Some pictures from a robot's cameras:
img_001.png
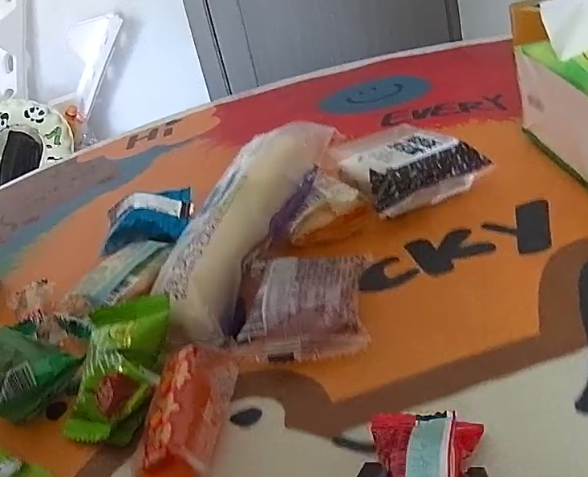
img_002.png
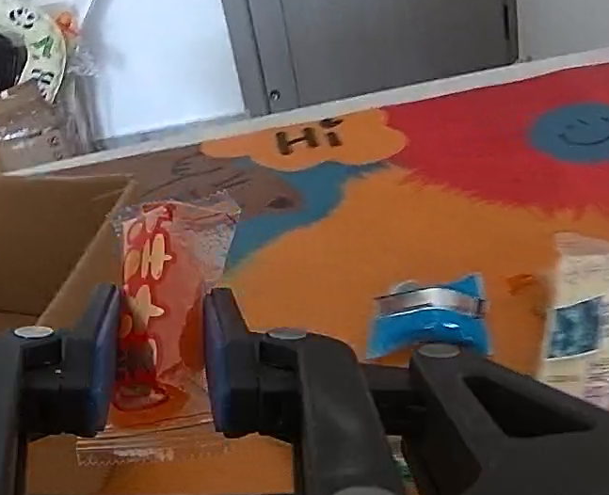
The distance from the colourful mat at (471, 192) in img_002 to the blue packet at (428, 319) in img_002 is 15.2 cm.
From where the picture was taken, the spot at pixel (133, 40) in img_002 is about 189.7 cm away.
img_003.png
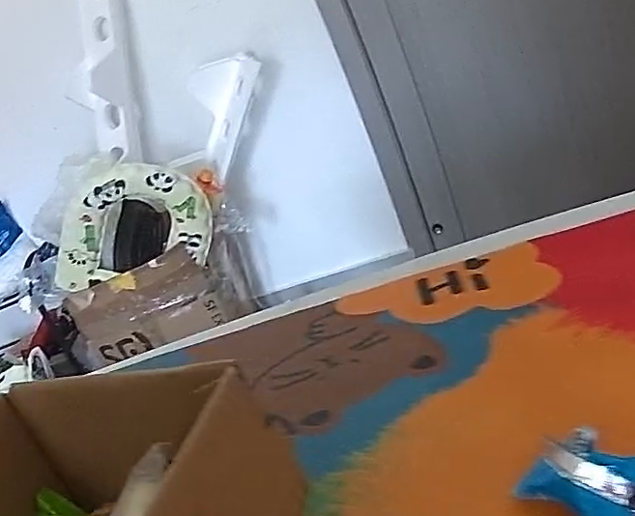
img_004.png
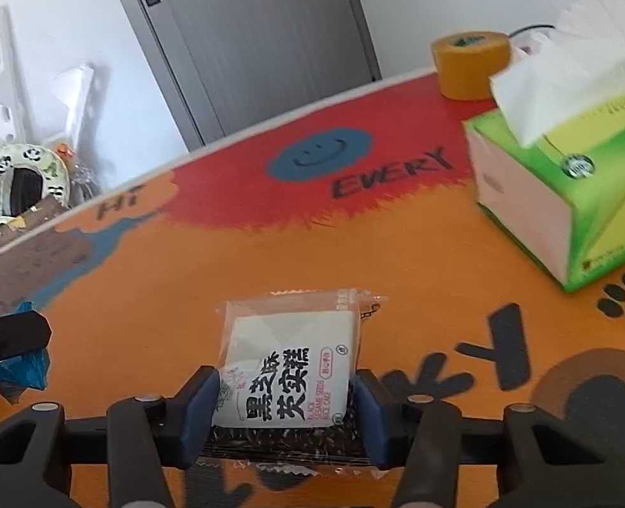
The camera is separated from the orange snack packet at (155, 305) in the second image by 12.9 cm.
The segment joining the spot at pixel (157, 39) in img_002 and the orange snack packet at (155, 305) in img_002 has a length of 191.2 cm.
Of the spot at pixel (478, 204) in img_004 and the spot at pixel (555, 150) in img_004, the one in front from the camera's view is the spot at pixel (555, 150) in img_004.
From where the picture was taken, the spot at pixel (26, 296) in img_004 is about 37.6 cm away.
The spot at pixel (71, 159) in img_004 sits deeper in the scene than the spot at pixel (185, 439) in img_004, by 144.1 cm.
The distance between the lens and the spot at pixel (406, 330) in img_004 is 22.6 cm.
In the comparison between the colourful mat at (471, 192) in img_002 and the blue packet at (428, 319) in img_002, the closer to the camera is the blue packet.
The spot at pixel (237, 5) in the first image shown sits 185.9 cm from the camera.
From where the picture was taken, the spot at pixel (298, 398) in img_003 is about 45.0 cm away.
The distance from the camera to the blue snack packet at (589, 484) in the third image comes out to 26.4 cm.
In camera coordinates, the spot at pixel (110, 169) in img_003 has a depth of 163.2 cm.
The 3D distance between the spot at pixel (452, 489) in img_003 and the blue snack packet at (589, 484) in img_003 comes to 8.1 cm.
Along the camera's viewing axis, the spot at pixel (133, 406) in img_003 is 33.0 cm out.
